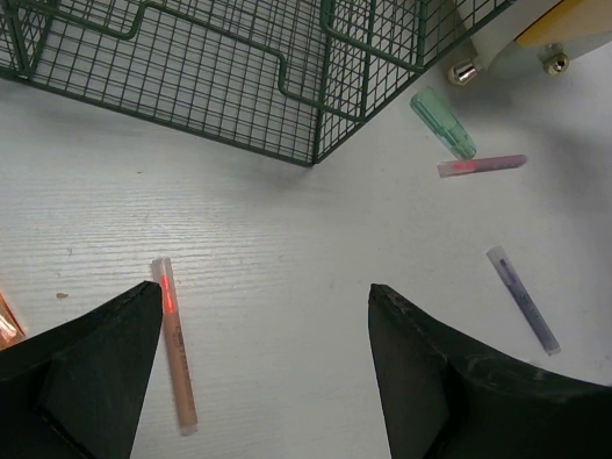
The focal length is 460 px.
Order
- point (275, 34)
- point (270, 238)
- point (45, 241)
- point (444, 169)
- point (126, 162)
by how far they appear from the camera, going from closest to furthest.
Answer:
point (45, 241)
point (126, 162)
point (270, 238)
point (275, 34)
point (444, 169)

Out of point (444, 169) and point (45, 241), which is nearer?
point (45, 241)

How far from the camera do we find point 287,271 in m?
0.359

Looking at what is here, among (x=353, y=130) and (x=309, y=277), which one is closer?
(x=353, y=130)

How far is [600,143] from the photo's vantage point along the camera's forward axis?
22.88 inches

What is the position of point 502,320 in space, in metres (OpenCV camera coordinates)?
(0.187, 0.087, 0.442)

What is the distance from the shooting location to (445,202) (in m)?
0.448

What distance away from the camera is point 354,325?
373 millimetres

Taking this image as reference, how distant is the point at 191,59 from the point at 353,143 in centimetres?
15.7

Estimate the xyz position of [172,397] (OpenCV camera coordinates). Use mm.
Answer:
(-90, 114, 299)

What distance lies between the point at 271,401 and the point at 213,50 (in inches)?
11.21

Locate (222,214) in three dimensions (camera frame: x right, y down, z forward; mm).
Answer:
(-64, -11, 348)

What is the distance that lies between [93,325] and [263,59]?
344 millimetres

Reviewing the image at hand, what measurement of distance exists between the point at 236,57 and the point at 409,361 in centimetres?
34.6

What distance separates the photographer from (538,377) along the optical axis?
0.248 ft

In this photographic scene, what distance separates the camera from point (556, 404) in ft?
0.160

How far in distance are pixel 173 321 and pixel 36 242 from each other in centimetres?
10.4

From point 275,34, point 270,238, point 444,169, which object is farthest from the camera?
point 444,169

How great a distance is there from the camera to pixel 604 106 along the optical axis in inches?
23.77

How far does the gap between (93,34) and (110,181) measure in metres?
0.118

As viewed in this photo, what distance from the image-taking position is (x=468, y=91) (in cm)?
50.1

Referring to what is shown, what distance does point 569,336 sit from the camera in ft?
1.557

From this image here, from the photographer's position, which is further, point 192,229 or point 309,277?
point 309,277
